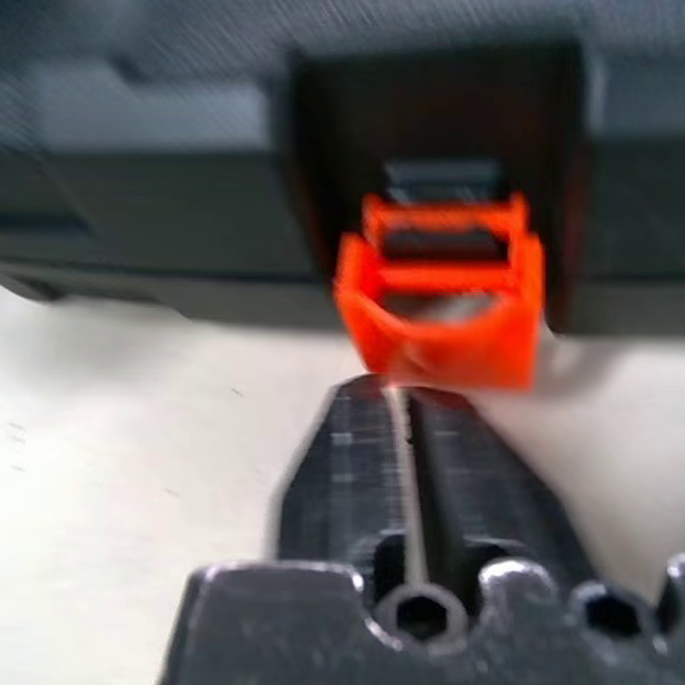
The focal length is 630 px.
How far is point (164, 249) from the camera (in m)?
0.109
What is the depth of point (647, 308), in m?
0.098
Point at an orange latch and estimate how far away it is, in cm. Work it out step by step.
Location: (482, 352)
Edges: (336, 291), (543, 291)
Size in pixels = 543 − 336 = 207 px
Real size ≈ 2.9 cm
Distance = focal length × real size ÷ size in pixels = 630 × 2.9 ÷ 207 = 8.8 cm
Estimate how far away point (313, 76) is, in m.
0.080
